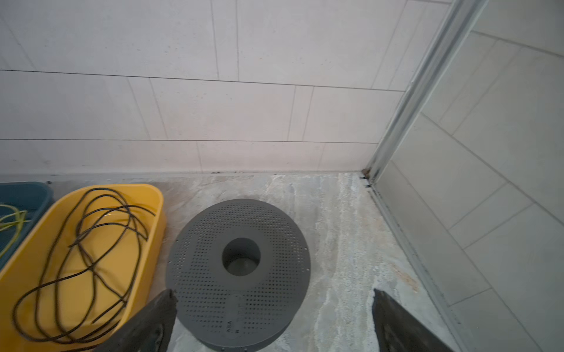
**Question:** Camera-frame coordinates of the grey spool (x right, y up, z backward), in inches?
**Answer:** (-1.6, -3.9, -13.2)

